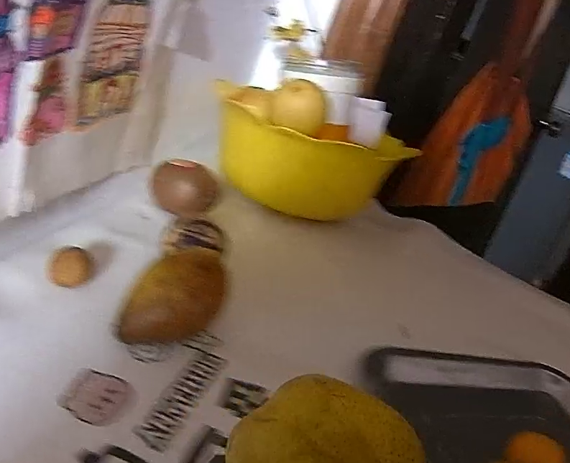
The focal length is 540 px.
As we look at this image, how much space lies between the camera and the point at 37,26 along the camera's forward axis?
27.6 centimetres

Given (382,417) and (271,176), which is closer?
(382,417)

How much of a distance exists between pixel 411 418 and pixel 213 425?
0.423 feet

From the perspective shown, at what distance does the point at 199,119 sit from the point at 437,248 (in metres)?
0.305

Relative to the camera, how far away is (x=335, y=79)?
0.498 metres

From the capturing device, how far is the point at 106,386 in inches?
10.18

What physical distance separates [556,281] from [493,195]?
4.010 ft

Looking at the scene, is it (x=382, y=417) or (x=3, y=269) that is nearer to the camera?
(x=382, y=417)

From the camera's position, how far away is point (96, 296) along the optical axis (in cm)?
32.7

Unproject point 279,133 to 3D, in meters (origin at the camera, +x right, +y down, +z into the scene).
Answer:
(-0.006, -0.089, 0.475)

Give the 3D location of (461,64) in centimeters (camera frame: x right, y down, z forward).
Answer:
(31.8, -32.4, 92.4)

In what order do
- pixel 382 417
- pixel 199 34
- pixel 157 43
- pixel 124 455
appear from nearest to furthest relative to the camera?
pixel 382 417 → pixel 124 455 → pixel 157 43 → pixel 199 34

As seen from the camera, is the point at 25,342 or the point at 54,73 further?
the point at 54,73

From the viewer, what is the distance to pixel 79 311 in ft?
1.008

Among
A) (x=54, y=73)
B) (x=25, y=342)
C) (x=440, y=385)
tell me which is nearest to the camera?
(x=25, y=342)

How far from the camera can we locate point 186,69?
49.8 cm

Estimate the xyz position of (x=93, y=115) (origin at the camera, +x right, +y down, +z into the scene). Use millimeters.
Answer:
(-142, -91, 375)

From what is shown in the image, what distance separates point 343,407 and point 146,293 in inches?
7.40

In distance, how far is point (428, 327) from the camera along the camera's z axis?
429 mm

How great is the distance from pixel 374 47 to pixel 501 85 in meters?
0.599

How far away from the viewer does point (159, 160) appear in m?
0.523

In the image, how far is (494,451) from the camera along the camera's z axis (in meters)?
0.298

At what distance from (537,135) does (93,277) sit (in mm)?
1420
